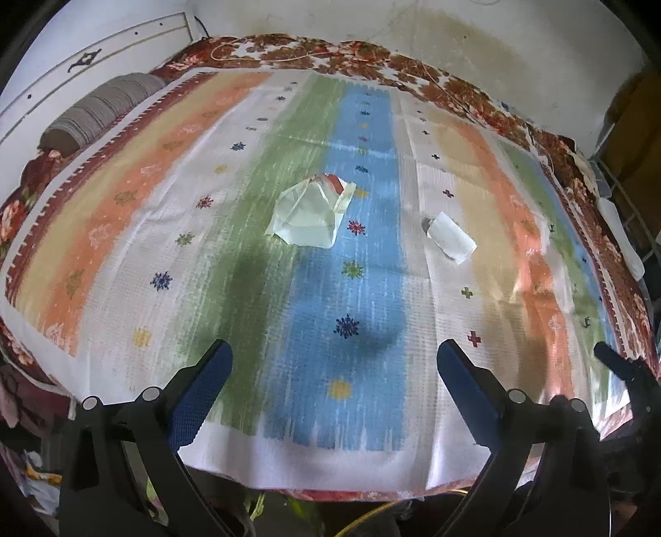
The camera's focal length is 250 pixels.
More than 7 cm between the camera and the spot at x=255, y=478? Yes.
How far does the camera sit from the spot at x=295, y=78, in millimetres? The spot at x=295, y=78 sits about 541 mm away.
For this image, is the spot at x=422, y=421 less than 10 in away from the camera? Yes.
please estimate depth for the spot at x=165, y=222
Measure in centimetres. Roughly 24.5 cm from the viewpoint.
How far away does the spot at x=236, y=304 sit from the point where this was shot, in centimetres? Estimated at 21.8 cm.
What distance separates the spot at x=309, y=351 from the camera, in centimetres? Close to 21.0 cm.
